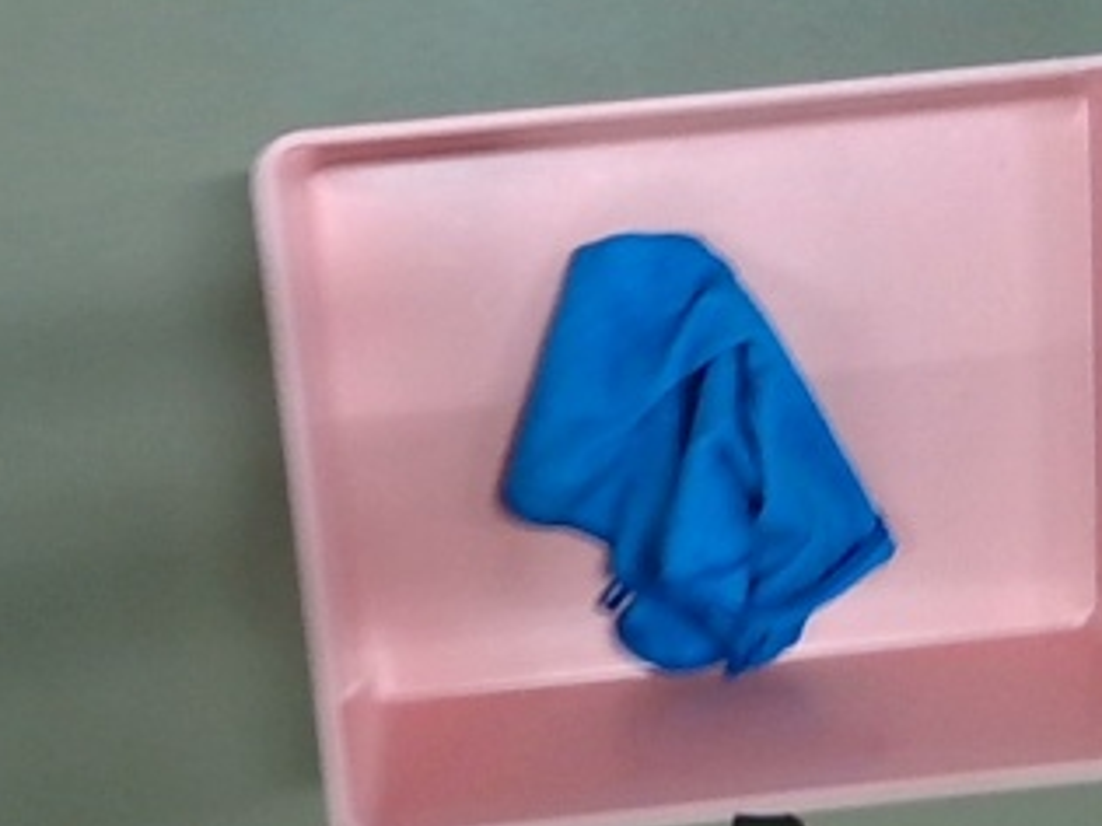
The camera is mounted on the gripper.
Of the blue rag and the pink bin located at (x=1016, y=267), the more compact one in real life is the blue rag.
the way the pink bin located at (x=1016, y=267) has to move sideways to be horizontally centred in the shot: left.
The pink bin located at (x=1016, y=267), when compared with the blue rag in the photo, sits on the right.
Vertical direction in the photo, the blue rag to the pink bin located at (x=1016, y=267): up.
